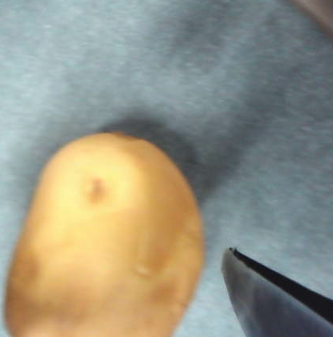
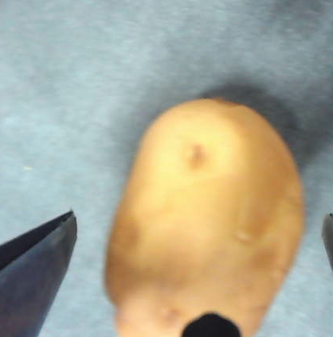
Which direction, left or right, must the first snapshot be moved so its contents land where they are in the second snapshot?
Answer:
right
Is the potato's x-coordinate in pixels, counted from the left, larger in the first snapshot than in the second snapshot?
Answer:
no
